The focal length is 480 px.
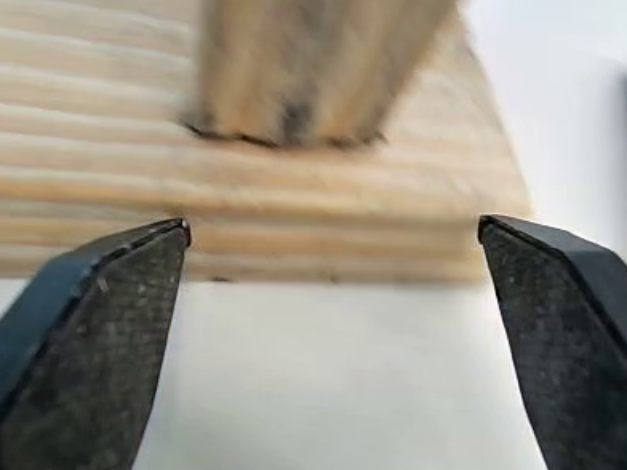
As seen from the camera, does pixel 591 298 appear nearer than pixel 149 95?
Yes

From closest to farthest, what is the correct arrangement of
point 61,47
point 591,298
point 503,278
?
point 591,298, point 503,278, point 61,47

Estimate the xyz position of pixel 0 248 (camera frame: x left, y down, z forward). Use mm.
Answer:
(66, 3, 104)

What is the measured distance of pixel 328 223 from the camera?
10.9 centimetres

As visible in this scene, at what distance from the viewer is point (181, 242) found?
9.5cm

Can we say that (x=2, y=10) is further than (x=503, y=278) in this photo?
Yes

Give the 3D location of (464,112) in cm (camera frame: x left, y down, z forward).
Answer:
(-4.2, -3.4, 13.2)

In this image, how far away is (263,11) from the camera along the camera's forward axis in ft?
0.29

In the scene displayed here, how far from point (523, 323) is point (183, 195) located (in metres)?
0.07

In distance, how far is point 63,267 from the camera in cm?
6.9

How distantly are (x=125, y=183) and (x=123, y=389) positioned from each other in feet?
0.14

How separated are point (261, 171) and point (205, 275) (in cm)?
2.9

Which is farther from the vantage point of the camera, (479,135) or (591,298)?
(479,135)

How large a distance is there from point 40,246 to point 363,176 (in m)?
0.07

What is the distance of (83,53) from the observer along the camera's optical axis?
0.12m

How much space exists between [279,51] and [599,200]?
0.374ft

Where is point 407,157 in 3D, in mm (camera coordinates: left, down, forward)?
(-23, -19, 116)

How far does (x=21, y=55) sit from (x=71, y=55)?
0.038ft

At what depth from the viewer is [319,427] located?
99mm

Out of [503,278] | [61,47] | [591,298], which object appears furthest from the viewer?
[61,47]

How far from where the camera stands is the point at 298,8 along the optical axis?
89 millimetres

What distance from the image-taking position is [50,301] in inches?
2.46

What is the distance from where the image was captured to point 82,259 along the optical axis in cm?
7.0
